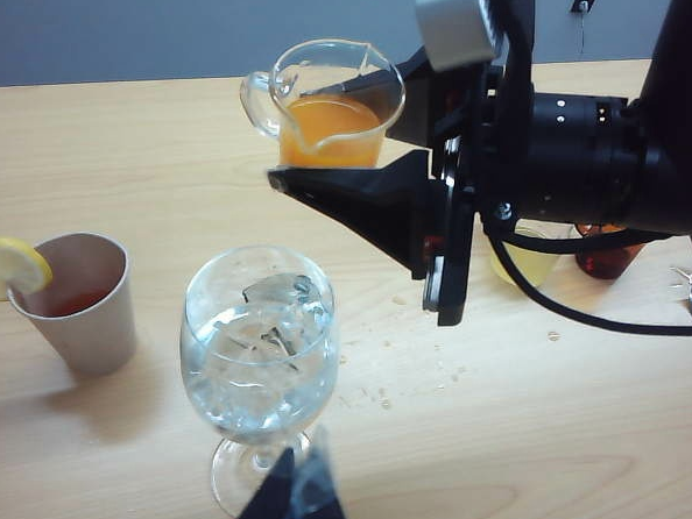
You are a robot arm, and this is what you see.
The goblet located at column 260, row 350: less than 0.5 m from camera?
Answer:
yes
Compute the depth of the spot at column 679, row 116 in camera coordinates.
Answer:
I'd say 0.199 m.
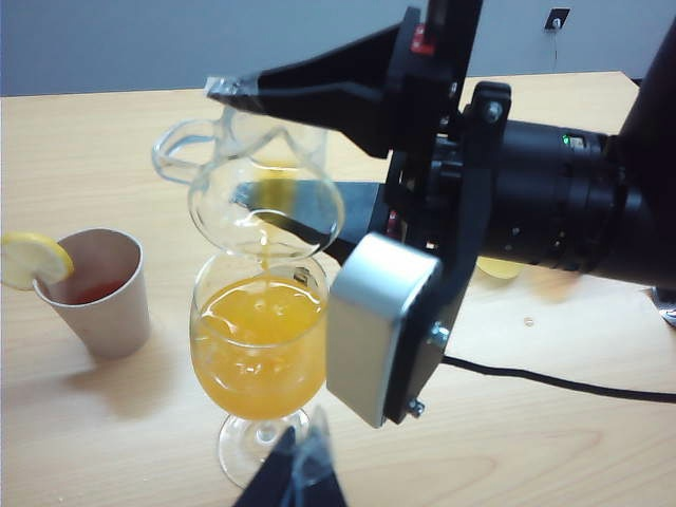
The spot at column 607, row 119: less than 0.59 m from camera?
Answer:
no
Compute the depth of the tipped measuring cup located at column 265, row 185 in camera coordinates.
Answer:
I'd say 0.190 m.
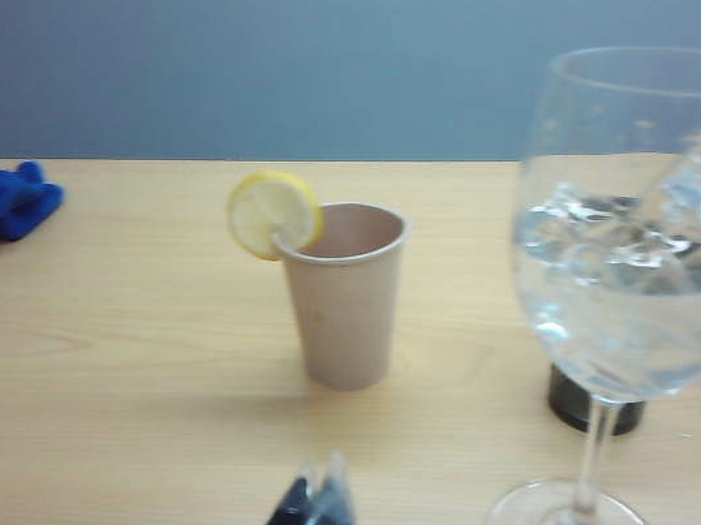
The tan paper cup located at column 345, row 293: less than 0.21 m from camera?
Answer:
no
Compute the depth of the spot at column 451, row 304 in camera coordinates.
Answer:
I'd say 0.426 m.
